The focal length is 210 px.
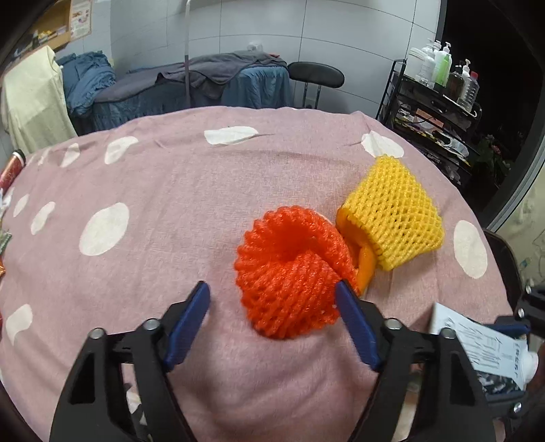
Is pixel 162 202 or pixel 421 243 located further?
pixel 162 202

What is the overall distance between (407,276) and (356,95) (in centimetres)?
119.5

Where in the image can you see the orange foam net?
[290, 272]

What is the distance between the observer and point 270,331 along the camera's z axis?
0.114 metres

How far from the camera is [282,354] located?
0.383ft

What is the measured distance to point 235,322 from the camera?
0.121 meters

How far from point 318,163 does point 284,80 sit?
955 millimetres

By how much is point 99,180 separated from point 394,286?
0.371 meters

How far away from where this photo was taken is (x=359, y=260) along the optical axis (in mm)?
140

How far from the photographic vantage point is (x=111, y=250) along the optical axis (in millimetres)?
144

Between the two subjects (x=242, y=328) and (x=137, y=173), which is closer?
(x=242, y=328)

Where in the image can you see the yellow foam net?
(395,218)

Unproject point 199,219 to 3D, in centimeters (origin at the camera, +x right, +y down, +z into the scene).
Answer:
(-6.0, -0.7, 16.3)

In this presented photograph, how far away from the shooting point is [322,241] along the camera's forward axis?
0.372 ft

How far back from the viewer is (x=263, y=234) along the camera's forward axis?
0.111m

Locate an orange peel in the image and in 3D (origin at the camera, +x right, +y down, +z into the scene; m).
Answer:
(366,260), at (0.066, 0.023, 0.136)

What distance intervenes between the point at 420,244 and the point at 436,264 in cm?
4.9

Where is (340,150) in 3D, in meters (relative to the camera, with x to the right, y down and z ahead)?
(0.076, -0.088, 0.218)

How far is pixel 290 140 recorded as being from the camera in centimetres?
22.8

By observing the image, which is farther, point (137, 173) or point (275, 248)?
point (137, 173)
